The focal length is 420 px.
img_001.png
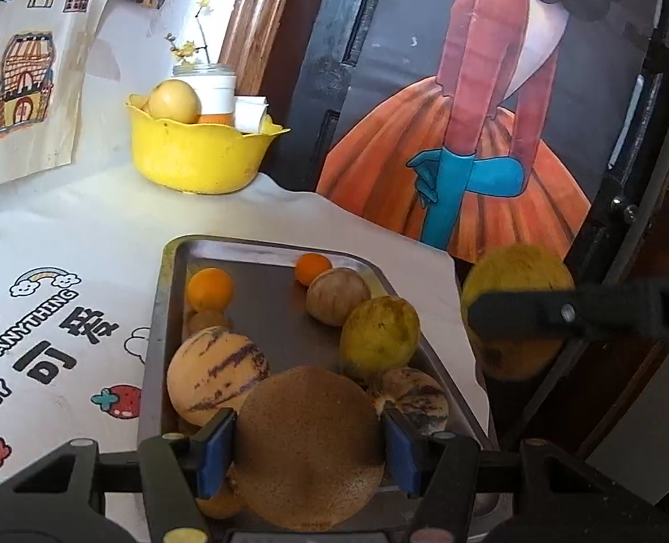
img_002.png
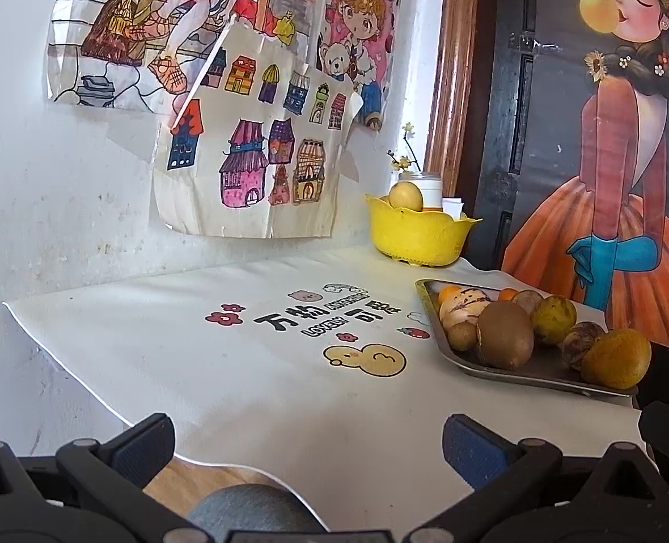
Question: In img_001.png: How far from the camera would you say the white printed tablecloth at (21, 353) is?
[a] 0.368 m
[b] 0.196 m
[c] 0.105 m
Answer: [b]

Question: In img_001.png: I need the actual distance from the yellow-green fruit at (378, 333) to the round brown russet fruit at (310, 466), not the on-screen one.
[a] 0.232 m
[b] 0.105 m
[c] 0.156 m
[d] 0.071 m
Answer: [c]

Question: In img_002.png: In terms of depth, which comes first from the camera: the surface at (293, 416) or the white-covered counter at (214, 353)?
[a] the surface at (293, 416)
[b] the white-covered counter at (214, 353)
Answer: [a]

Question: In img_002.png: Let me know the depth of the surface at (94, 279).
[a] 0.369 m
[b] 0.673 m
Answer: [a]

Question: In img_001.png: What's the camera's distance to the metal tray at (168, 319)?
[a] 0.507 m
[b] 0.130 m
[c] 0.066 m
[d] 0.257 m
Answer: [d]

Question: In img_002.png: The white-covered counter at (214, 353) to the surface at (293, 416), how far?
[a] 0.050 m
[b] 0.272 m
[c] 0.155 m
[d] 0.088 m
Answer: [d]

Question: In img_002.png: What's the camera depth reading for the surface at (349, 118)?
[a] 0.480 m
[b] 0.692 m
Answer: [b]

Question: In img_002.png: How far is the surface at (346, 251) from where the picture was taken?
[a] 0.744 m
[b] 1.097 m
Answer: [a]

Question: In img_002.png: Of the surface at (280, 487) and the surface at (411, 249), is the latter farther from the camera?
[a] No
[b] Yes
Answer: [b]

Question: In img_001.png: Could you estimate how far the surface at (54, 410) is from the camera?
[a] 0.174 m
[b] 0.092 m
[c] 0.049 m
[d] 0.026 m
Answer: [a]

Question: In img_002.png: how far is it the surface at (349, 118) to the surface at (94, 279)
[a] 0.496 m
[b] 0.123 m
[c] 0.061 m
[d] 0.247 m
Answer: [a]

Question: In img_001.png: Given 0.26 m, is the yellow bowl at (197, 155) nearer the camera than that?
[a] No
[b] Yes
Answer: [a]

